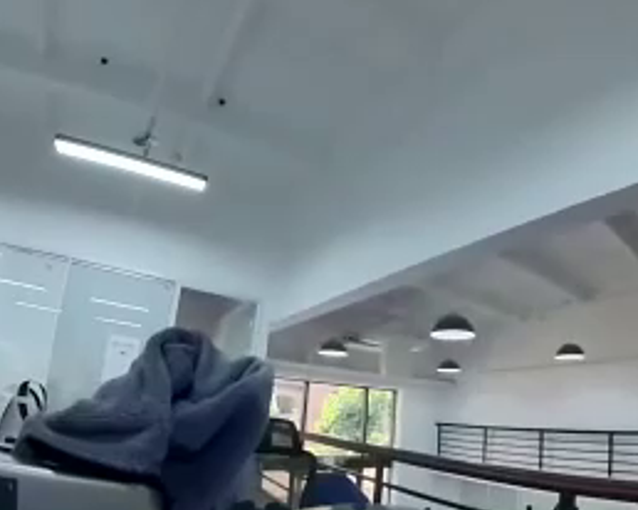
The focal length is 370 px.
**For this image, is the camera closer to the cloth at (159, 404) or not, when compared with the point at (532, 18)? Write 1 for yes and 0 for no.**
1

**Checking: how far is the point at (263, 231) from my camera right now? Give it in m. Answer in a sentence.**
The depth is 4.25 m.

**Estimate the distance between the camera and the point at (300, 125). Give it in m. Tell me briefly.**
Looks like 3.39 m.

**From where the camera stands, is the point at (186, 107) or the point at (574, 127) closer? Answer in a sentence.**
The point at (574, 127) is the nearer one.

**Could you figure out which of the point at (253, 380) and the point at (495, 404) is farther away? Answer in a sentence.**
The point at (495, 404) is more distant.

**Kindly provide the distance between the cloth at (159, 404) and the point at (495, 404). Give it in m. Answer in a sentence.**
It comes to 7.63 m.

